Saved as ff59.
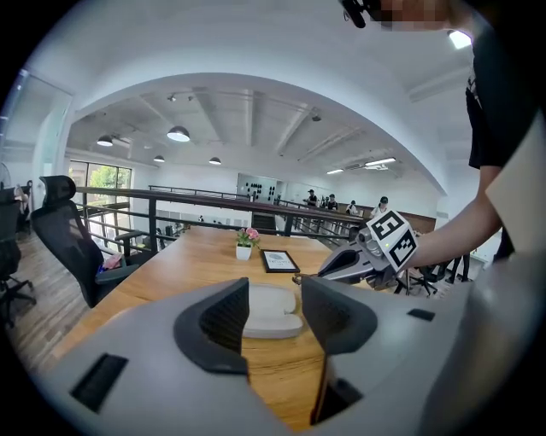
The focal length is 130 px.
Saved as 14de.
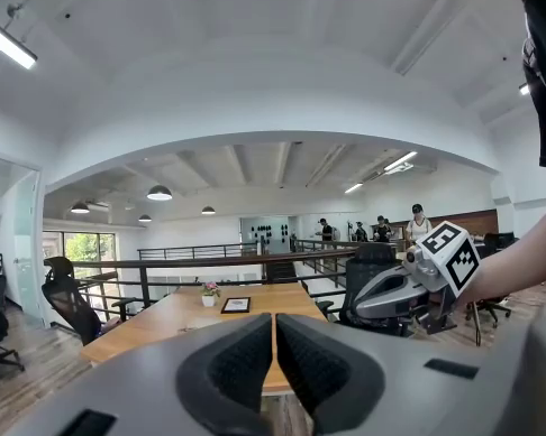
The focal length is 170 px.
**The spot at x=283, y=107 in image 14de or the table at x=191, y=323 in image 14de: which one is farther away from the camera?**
The spot at x=283, y=107 in image 14de.

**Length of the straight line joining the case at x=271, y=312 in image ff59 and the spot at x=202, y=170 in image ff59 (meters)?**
6.38 m.

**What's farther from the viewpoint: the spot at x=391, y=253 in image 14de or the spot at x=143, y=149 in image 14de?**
The spot at x=143, y=149 in image 14de.

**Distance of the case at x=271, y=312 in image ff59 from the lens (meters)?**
0.28 m.

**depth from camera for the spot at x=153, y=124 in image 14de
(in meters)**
1.50 m.

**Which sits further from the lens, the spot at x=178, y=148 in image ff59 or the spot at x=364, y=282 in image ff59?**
The spot at x=178, y=148 in image ff59.

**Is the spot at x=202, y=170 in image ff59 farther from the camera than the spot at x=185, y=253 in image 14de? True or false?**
False.

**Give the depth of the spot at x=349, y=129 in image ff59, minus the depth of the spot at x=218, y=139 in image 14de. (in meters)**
1.37 m.

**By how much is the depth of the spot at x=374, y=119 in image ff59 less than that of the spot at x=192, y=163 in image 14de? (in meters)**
3.68 m.

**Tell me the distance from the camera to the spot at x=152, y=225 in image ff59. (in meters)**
0.95 m.

